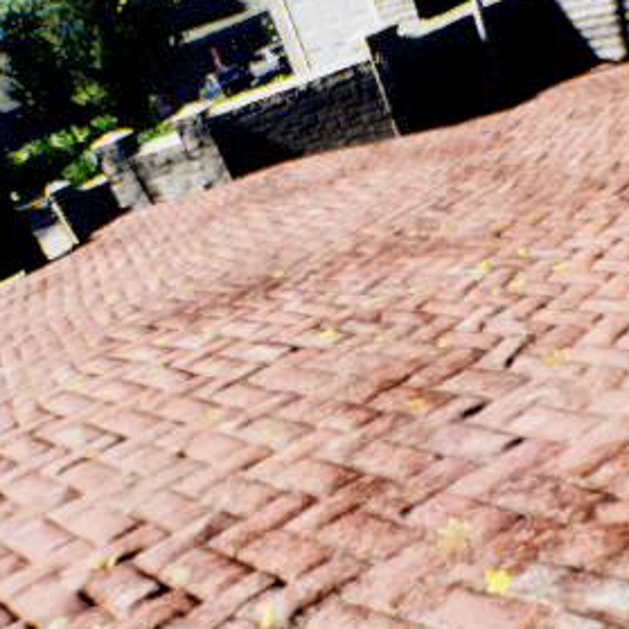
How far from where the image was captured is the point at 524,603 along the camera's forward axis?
81.3 inches

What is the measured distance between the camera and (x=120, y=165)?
9.27m

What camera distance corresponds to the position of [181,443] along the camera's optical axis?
11.8 feet

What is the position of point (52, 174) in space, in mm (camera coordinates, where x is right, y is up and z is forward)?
(-10938, 5860, 31790)

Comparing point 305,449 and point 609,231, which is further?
point 609,231

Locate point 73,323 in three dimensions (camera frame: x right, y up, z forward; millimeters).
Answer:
(-1907, -84, 5967)

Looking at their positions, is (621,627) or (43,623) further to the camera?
(43,623)

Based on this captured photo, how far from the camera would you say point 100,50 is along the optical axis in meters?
18.8

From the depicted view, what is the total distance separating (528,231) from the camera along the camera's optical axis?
4.51 metres

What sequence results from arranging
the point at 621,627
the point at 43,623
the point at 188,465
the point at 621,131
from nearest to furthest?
the point at 621,627 → the point at 43,623 → the point at 188,465 → the point at 621,131

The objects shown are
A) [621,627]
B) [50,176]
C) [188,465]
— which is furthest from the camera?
[50,176]

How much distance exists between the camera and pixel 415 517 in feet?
8.37

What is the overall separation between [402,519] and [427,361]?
1.06 m

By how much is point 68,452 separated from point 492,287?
2.45 metres

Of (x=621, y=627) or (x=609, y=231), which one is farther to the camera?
(x=609, y=231)

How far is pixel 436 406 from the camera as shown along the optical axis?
311cm

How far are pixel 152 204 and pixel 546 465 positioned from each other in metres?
7.74

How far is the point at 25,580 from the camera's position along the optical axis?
3.05 meters

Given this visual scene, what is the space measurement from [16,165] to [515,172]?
96.7ft

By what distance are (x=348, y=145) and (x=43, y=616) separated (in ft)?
20.8

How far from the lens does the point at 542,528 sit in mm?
2294

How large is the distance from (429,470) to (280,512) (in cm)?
61

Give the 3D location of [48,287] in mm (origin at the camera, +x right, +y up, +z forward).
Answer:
(-2652, 258, 7549)
